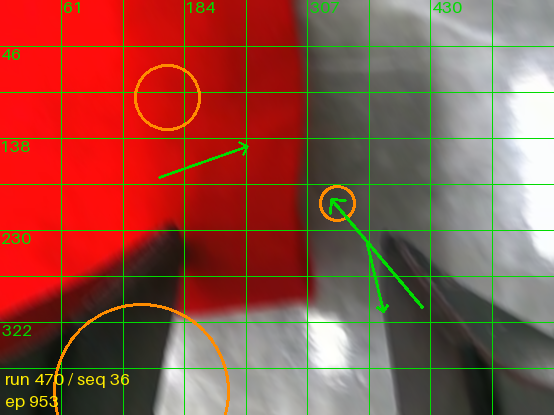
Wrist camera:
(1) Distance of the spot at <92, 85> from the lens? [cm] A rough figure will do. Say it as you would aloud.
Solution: sixteen centimetres
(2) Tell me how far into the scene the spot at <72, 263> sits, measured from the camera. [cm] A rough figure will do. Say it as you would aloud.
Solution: seventeen centimetres
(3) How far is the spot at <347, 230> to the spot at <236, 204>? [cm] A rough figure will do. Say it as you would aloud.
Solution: three centimetres
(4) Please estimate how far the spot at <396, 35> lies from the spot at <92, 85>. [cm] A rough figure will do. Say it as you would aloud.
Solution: eight centimetres
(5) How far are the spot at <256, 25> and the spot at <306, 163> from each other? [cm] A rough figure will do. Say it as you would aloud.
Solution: four centimetres
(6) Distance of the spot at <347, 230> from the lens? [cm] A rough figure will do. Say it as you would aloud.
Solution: sixteen centimetres
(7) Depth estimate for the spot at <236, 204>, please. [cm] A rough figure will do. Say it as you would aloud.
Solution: sixteen centimetres
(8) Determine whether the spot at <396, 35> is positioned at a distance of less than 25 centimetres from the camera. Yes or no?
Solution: yes
